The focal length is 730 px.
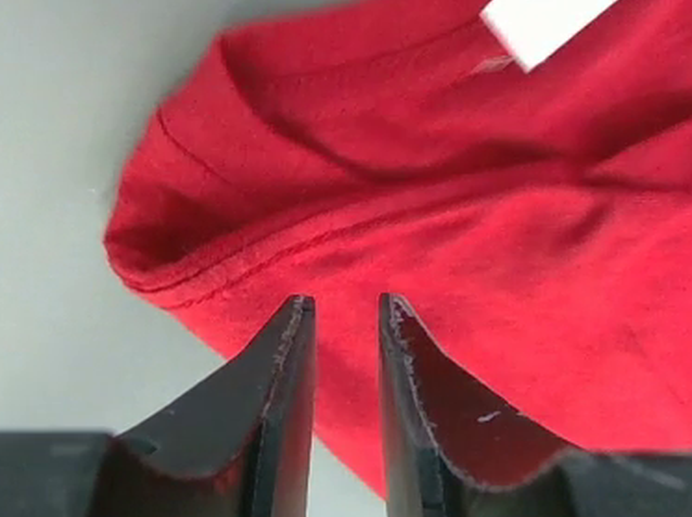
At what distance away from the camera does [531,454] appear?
0.243 ft

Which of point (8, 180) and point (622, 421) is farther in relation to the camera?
point (622, 421)

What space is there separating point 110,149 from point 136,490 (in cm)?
14.1

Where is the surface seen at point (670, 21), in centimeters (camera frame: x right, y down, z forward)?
(7.1, -5.2, 15.6)

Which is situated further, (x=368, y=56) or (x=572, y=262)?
(x=572, y=262)

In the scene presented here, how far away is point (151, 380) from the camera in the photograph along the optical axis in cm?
20.1

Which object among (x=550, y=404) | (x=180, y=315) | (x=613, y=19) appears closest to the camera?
(x=613, y=19)

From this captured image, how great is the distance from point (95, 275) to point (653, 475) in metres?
0.17

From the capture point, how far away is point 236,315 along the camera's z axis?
18.2cm

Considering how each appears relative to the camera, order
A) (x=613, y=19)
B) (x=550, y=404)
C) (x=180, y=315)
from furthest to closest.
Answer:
(x=550, y=404) → (x=180, y=315) → (x=613, y=19)

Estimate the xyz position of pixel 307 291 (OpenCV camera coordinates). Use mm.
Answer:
(-10, 8, 181)

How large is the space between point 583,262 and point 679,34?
0.189 feet

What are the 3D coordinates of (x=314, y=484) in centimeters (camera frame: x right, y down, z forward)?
(-1.0, 6.8, 22.2)

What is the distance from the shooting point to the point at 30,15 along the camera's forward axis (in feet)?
0.50

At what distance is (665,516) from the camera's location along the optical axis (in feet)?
0.11

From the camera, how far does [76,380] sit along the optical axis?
0.653 feet

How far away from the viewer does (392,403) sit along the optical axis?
0.10 meters

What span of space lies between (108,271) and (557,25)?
122 mm

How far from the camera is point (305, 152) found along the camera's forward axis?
0.537 ft

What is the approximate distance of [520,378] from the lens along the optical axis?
0.20 meters

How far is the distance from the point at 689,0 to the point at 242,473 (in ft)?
0.47

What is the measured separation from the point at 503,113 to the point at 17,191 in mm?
116

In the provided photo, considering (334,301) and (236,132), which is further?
(334,301)
